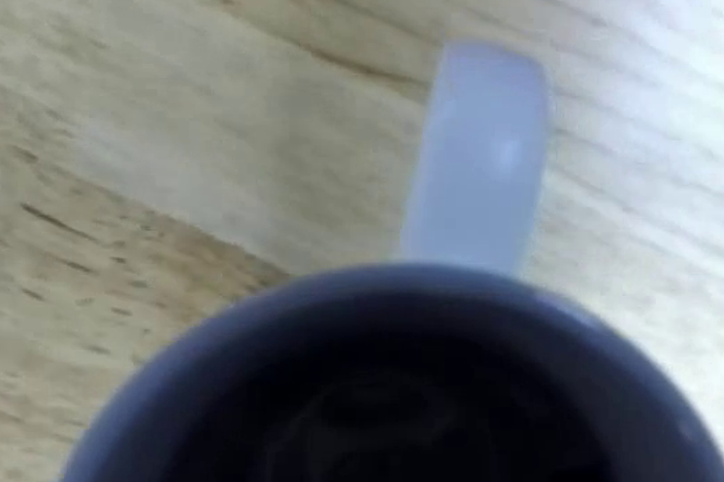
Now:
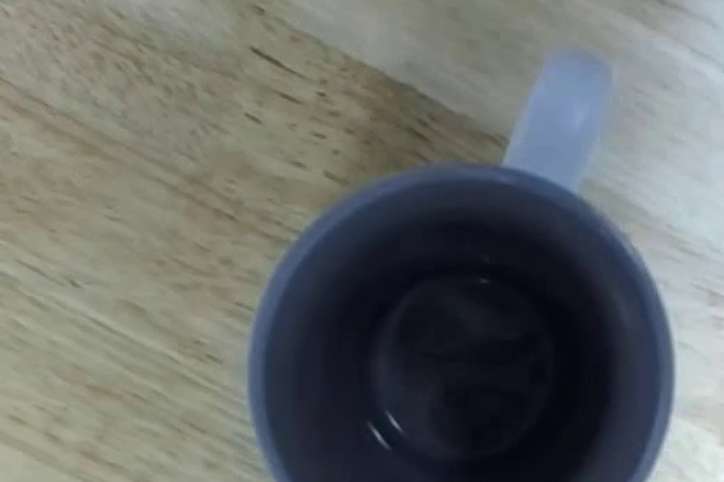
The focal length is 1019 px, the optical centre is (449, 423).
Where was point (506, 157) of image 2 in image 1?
hidden
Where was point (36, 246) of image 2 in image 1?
out of view
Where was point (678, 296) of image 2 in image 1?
out of view
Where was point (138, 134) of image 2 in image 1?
out of view
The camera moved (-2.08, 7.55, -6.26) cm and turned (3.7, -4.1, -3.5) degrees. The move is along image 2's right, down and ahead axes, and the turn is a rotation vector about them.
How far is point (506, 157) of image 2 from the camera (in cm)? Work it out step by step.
Same point in image 1: hidden, so can't triangulate
Estimated depth: about 32.1 cm
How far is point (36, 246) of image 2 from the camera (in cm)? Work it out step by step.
Same point in image 1: out of view, so can't triangulate
Estimated depth: about 32.8 cm
